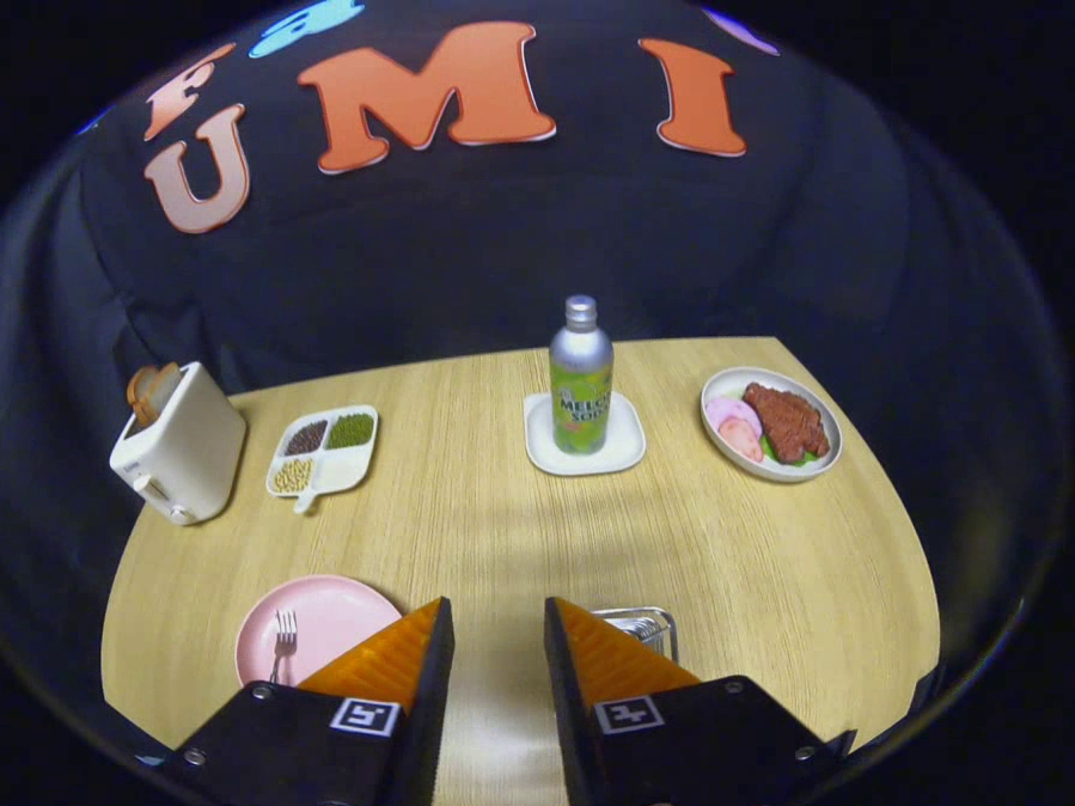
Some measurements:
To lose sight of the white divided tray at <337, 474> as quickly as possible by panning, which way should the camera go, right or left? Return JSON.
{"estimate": "right"}
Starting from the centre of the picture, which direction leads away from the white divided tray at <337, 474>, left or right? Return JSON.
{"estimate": "right"}
